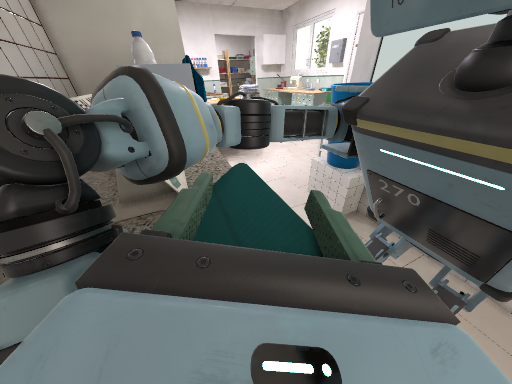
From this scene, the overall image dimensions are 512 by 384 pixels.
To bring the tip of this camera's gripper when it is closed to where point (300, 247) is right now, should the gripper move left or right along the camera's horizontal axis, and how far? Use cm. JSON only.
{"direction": "right", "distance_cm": 2.9}

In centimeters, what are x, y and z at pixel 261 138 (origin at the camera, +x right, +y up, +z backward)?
(1.1, 10.5, -35.3)

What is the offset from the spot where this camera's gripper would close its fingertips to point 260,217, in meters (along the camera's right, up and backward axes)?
(0.000, -0.025, -0.023)

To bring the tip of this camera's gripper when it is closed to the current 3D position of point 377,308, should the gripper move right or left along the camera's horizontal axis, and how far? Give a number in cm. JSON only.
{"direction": "right", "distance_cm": 3.2}

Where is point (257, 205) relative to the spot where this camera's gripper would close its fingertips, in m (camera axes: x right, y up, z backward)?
(-0.003, -0.014, -0.035)

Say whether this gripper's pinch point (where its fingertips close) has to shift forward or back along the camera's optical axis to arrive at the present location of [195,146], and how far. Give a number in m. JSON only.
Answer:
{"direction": "forward", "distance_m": 0.055}

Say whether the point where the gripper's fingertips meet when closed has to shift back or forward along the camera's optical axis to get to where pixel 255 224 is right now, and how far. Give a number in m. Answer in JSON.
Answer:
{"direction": "forward", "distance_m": 0.021}

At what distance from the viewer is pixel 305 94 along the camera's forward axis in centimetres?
384.9

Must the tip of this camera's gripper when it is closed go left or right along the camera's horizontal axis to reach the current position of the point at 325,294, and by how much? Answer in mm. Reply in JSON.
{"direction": "right", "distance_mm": 17}

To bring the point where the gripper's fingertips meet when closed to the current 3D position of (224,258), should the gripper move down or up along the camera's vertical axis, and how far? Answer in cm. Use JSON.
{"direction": "down", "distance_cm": 2.2}

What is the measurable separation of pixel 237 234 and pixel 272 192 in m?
0.055

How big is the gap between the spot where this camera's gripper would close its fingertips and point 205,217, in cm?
10.9

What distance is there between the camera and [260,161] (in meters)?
2.972

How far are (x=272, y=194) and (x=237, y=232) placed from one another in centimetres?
5.2

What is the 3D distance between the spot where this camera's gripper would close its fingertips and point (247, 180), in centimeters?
7.3

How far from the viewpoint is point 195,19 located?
4.089 metres

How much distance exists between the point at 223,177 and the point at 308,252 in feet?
0.555

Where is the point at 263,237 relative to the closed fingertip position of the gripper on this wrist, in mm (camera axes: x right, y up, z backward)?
(2, -40, -7)

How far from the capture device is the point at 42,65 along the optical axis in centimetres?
76.7

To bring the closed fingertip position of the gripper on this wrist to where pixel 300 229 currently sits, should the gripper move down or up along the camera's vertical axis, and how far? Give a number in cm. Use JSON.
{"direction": "down", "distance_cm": 3.0}
